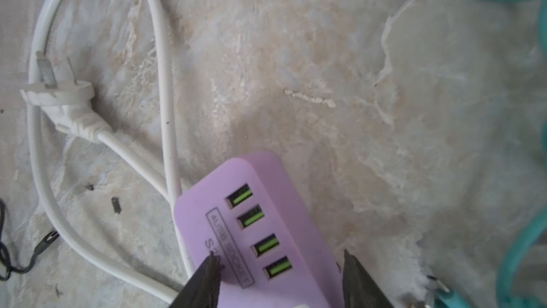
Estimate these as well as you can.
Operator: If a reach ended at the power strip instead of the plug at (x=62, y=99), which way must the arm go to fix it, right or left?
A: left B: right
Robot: A
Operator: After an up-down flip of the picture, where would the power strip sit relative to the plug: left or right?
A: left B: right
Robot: B
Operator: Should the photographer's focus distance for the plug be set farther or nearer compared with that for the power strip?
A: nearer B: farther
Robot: B
